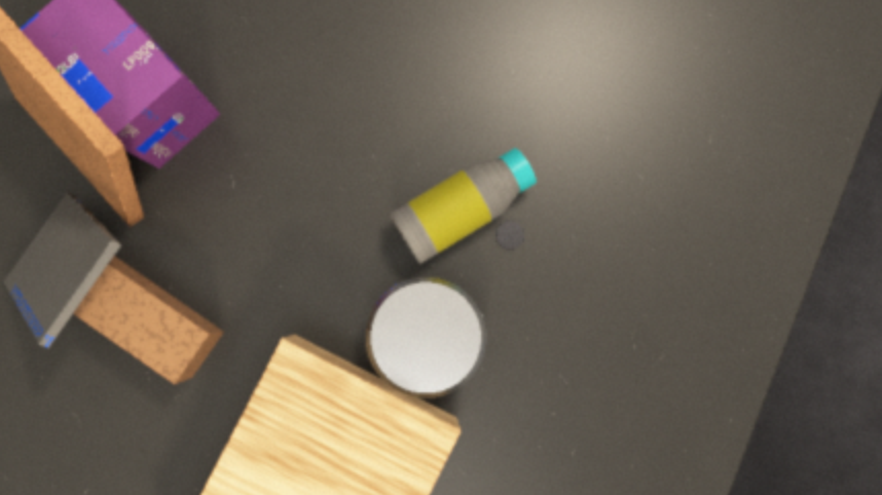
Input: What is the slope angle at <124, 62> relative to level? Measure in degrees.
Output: 0
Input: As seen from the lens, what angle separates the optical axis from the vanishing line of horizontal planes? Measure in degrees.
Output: 86
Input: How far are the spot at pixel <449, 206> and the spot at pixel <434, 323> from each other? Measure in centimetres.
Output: 8.2
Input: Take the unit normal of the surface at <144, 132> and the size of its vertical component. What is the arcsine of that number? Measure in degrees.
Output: 0
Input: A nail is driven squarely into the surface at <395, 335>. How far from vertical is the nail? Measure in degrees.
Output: 0
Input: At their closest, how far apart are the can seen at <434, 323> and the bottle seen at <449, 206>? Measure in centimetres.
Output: 1.0
